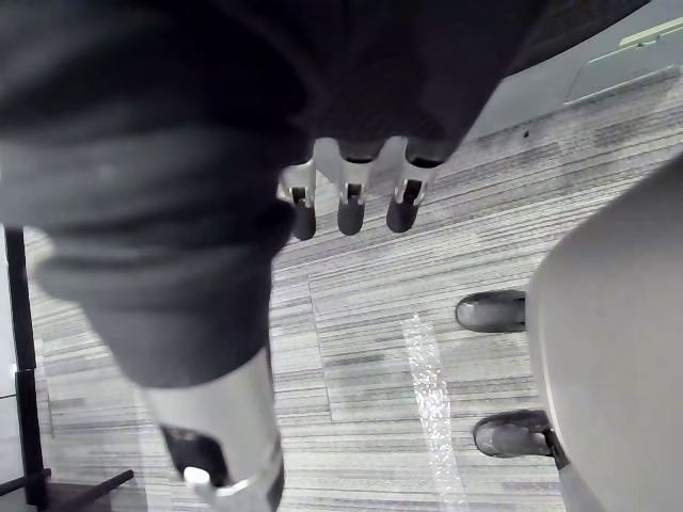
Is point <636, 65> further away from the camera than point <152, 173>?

Yes.

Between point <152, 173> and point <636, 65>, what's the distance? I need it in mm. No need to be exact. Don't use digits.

Six hundred thirty-eight millimetres.

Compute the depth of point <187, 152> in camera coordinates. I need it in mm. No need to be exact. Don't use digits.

Forty-six millimetres.

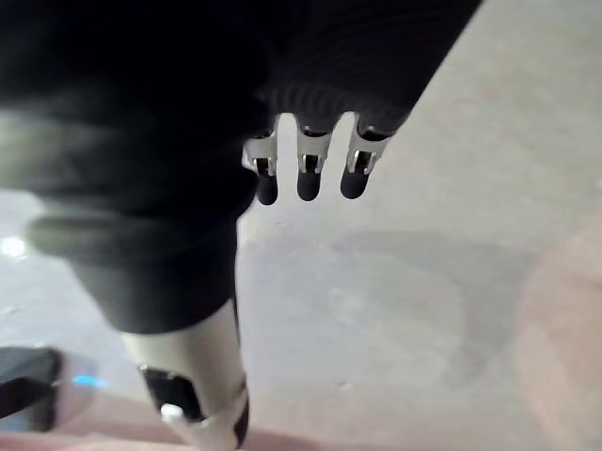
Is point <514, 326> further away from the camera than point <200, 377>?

Yes.

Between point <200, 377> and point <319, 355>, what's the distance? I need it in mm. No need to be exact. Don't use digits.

One hundred ninety-seven millimetres.

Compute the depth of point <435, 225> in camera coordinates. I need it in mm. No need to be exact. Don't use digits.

Two hundred eighty-one millimetres.

